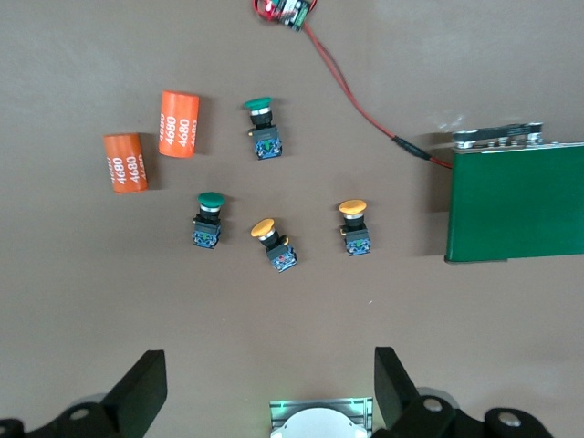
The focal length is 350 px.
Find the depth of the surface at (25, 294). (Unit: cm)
59.0
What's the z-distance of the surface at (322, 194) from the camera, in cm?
52.7
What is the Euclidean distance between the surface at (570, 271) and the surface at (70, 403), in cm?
92.0
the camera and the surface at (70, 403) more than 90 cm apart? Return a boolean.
False
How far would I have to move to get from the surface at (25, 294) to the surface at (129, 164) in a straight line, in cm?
32.4
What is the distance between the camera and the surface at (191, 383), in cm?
65.1
